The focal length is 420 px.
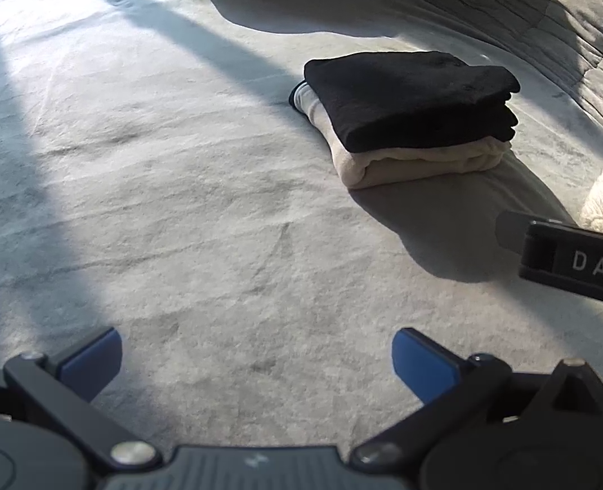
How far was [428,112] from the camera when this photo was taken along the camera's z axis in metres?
0.34

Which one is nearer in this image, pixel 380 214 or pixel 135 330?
pixel 135 330

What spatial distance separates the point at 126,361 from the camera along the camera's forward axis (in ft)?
0.88

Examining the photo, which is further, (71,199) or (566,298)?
(71,199)

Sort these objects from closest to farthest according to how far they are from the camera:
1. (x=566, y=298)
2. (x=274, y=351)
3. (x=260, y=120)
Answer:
1. (x=274, y=351)
2. (x=566, y=298)
3. (x=260, y=120)

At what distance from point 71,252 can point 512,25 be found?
75.3 cm

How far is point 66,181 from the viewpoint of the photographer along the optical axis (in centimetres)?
38.1

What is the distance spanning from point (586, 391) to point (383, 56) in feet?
1.38

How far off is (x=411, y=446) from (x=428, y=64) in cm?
43.4

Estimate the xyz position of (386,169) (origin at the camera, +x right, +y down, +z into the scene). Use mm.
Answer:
(80, -69, 385)

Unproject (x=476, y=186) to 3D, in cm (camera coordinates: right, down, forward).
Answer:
(18.2, -5.8, 40.7)

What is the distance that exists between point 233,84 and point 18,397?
19.41 inches

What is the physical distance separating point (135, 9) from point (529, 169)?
75.8 cm

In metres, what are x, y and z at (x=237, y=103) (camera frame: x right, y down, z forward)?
(-0.074, -0.166, 0.473)

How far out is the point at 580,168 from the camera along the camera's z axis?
43.4 cm

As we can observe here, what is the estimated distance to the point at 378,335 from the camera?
29.6 cm

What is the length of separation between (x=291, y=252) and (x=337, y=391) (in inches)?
4.85

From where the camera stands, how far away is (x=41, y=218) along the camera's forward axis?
347 mm

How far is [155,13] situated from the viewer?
685 millimetres

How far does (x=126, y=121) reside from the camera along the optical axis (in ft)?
1.48

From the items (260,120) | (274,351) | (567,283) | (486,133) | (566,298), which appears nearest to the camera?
(567,283)

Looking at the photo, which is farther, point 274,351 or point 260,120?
point 260,120

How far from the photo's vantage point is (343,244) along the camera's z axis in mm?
351
